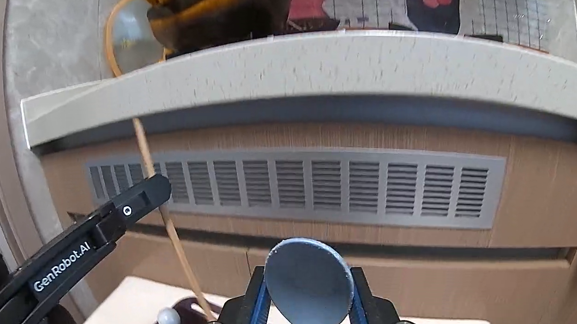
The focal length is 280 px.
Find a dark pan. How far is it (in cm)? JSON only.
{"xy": [218, 15], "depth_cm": 39.8}
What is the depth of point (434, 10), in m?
0.600
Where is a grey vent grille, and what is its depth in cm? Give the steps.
Position in the image: (310, 190)
Edges: (327, 221), (330, 148)
Size in pixels = √((330 − 327)² + (221 − 148)²) = 73 px
Real size ≈ 7.8 cm
Depth = focal length × real size ÷ size in pixels = 280 × 7.8 ÷ 73 = 29.9 cm
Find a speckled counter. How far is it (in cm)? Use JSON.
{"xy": [310, 70], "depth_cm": 22.0}
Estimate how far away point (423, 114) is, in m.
0.236
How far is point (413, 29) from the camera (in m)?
0.642
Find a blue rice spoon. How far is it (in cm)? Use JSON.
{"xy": [310, 286], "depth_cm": 10.7}
